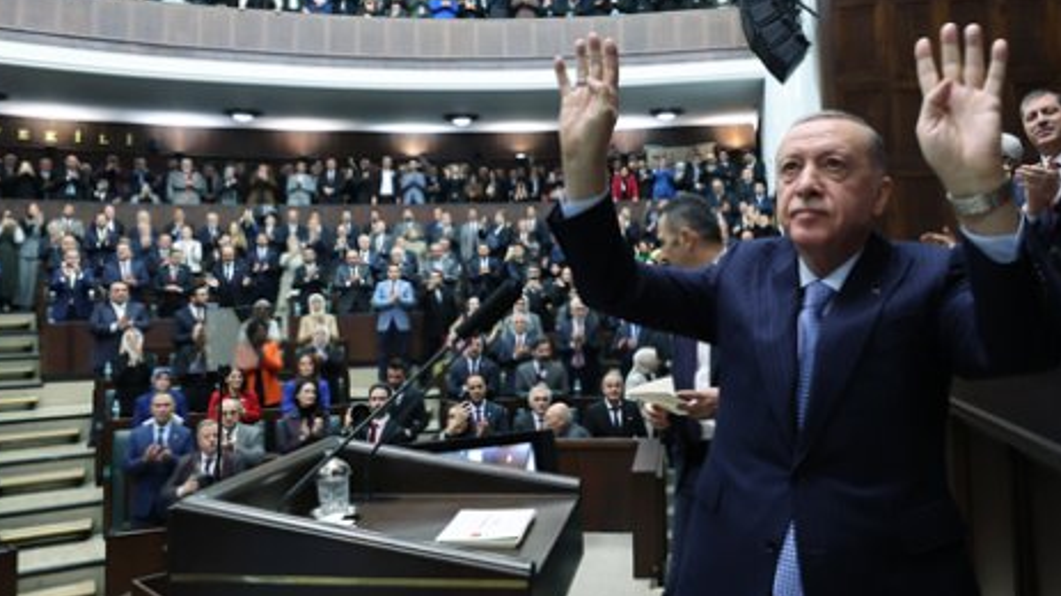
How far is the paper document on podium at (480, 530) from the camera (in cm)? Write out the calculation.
Edges: (442, 529), (530, 528)
Real span ≈ 15.9 cm
Span in pixels = √((530 - 442)² + (529 - 528)²) = 88 px
Focal length ≈ 1020 px
Depth = focal length · real span / span in pixels = 1020 · 15.9 / 88 = 184.3 cm
